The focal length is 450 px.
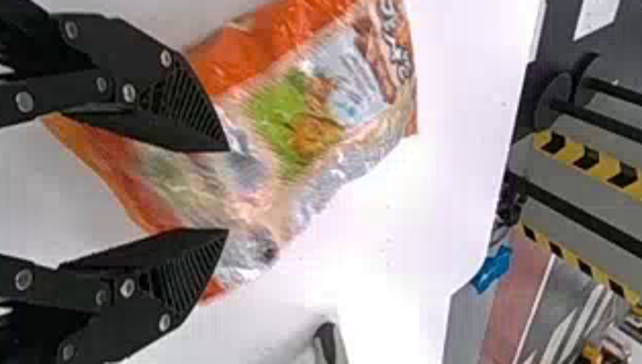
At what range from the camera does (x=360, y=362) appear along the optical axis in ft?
2.02

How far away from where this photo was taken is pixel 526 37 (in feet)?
1.53

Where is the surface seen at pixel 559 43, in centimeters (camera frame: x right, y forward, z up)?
(114.2, 202.9, 66.3)

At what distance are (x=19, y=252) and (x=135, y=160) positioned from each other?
0.289 ft

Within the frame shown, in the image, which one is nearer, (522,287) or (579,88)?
(579,88)

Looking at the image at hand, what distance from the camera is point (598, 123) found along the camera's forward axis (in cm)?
198.5

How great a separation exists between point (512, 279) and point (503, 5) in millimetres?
3305

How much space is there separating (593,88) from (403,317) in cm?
231.0

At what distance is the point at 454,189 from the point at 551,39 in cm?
181.2

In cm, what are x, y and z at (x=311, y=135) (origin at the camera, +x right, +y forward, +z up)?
(-0.5, 27.2, 2.8)

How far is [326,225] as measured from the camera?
0.42m

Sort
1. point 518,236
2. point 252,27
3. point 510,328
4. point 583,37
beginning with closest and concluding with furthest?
point 252,27 → point 583,37 → point 518,236 → point 510,328

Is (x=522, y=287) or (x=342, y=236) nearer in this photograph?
(x=342, y=236)

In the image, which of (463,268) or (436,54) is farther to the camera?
(463,268)

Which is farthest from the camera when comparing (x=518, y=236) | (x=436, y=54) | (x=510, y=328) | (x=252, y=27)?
(x=510, y=328)

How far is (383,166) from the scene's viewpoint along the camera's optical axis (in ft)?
1.40

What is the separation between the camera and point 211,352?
0.41m

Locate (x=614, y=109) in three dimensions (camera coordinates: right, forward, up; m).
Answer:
(1.771, 2.517, 0.440)

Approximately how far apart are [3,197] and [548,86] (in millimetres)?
2302

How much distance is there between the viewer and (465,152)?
19.86 inches

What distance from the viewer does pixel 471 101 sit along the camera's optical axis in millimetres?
463

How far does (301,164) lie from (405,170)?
0.20m

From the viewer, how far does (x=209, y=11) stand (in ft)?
0.87
